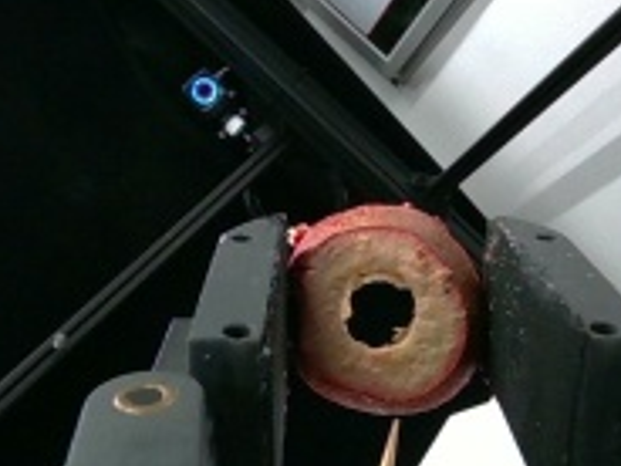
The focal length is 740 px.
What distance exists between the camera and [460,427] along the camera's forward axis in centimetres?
62.5

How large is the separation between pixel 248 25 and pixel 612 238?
3.204 feet

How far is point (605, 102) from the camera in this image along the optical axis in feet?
5.12

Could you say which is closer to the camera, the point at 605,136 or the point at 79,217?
the point at 79,217

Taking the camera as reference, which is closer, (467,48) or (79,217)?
(79,217)

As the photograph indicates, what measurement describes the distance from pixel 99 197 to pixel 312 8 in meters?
0.77

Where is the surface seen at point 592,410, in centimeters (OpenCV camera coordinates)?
(2.7, 1.7, 6.9)

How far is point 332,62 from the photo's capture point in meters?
1.54

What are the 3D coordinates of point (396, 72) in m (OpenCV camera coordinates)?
(0.213, -0.394, 1.799)

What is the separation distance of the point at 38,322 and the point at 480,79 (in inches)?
43.02

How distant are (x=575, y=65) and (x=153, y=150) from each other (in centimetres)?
84.1

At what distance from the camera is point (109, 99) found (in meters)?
1.52

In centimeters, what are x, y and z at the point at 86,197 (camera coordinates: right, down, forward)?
(-43.6, -6.9, 144.2)

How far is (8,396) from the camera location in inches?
48.81

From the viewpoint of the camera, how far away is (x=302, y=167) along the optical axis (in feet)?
5.48

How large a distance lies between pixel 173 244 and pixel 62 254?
0.696 feet

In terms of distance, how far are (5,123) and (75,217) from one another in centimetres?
22.5

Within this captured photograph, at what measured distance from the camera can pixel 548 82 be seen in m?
1.24

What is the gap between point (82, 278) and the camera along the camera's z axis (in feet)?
4.56

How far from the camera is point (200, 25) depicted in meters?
1.56
